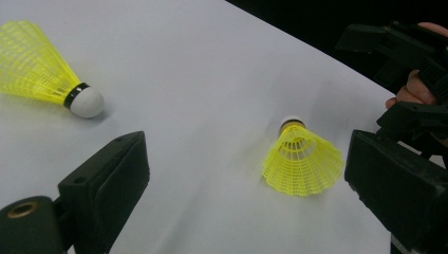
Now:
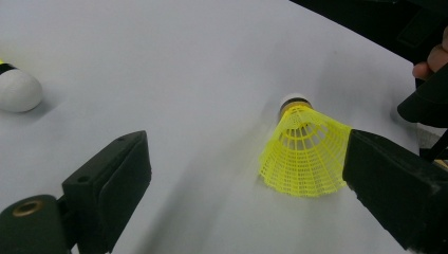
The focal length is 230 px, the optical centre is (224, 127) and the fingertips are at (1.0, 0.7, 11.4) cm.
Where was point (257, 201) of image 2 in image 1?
[260, 196]
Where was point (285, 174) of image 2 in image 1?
[282, 177]
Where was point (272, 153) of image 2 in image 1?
[272, 161]
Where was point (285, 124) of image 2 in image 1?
[284, 138]
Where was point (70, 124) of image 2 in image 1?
[122, 128]
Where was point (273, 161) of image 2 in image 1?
[273, 166]
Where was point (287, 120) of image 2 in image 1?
[285, 136]
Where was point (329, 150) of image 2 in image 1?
[317, 161]
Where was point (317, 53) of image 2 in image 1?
[313, 83]
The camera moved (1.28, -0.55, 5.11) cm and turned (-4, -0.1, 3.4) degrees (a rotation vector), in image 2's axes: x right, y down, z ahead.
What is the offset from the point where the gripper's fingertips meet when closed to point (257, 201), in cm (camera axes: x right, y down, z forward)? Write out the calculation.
Same point in image 1: (260, 196)
Lens distortion: small
With the camera's turn undone = (260, 196) rotated by (4, 0.1, -3.4) degrees = (263, 177)
Shift in y = 177 - 201 = -24 px
Pixels from centre = 177 - 127 = 50 px
Depth = (focal length * move down - pixels from centre * move ahead) / shift = (230 * (-0.55) - 50 * 5.11) / (-24) = (-126.5 - 255.5) / (-24) = -382 / (-24) = 15.9 cm
Right of the camera = (x - centre x) * depth / focal length = (257 - 224) * 15.9 / 230 = 2.3 cm
Down from the camera = (y - centre y) * depth / focal length = (201 - 127) * 15.9 / 230 = 5.1 cm
From the fingertips = (right, down, depth) - fingertips = (2.3, 5.1, 15.9) - (1.0, 0.7, 11.4) = (1.3, 4.4, 4.5) cm
Would the fingertips close on that exact spot? no
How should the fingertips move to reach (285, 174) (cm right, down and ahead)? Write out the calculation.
Same point in image 1: (282, 177)
Lens distortion: small
With the camera's turn undone = (282, 177) rotated by (4, 0.1, -3.4) degrees = (284, 157)
Shift in y = 157 - 174 = -17 px
Pixels from centre = 157 - 127 = 30 px
Depth = (focal length * move down - pixels from centre * move ahead) / shift = (230 * (-0.55) - 30 * 5.11) / (-17) = (-126.5 - 153.3) / (-17) = -279.8 / (-17) = 16.5 cm
Right of the camera = (x - centre x) * depth / focal length = (285 - 224) * 16.5 / 230 = 4.4 cm
Down from the camera = (y - centre y) * depth / focal length = (174 - 127) * 16.5 / 230 = 3.4 cm
From the fingertips = (right, down, depth) - fingertips = (4.4, 3.4, 16.5) - (1.0, 0.7, 11.4) = (3.4, 2.7, 5.1) cm
Would the fingertips close on that exact spot? no
